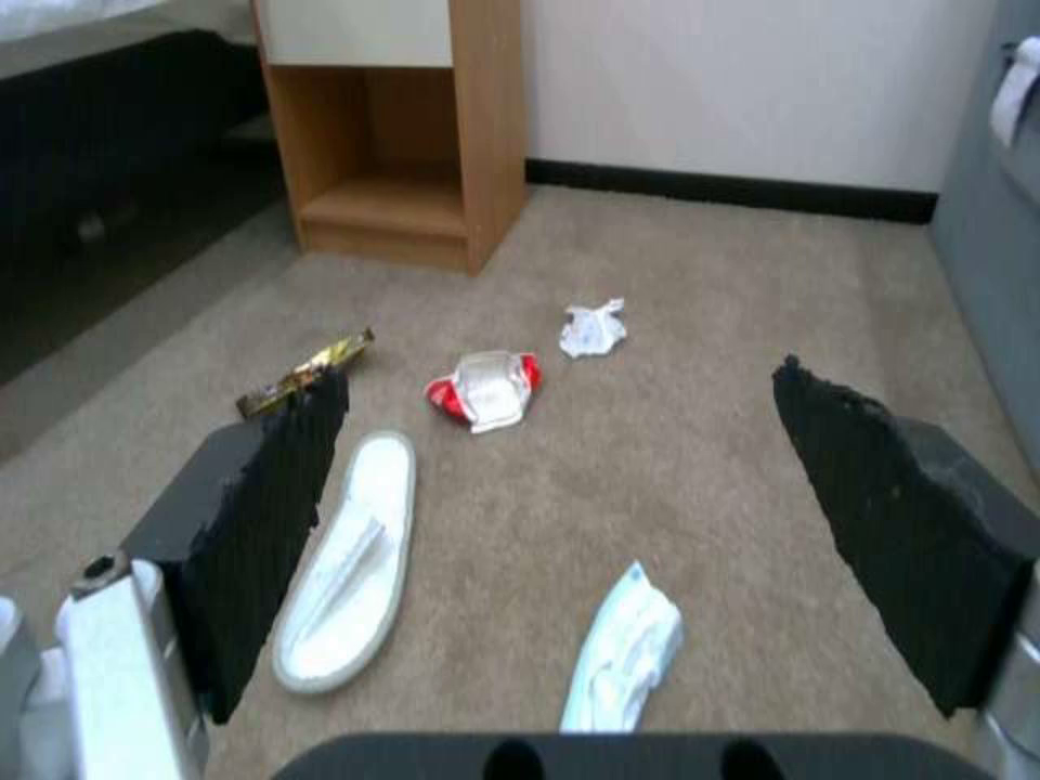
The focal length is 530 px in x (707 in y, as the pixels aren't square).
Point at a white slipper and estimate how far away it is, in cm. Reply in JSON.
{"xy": [341, 610], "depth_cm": 49.0}
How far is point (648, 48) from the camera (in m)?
1.080
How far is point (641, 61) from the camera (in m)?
1.095
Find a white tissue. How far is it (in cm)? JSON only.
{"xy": [594, 332], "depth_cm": 82.1}
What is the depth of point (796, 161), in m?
1.075
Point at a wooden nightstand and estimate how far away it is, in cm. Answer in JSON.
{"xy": [399, 112], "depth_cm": 121.6}
